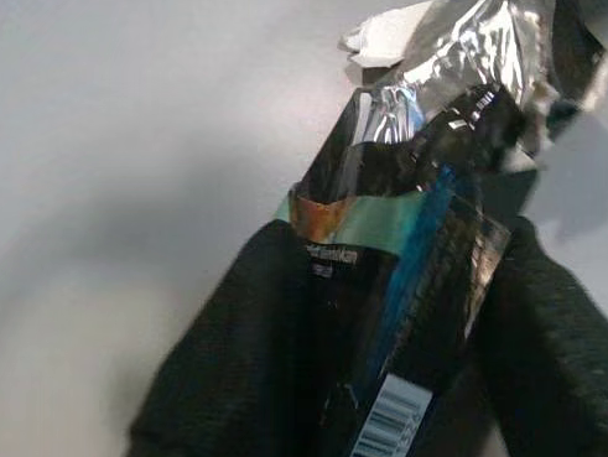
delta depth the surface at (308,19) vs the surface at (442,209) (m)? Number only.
0.049
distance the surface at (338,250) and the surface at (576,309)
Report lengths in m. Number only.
0.037
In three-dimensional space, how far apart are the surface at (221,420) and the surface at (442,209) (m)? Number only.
0.044
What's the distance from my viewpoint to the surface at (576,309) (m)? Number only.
0.067
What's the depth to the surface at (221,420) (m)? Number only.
0.067
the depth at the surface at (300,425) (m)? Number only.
0.089
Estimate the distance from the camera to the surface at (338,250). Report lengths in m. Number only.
0.086
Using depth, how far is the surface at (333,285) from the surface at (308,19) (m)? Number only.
0.075
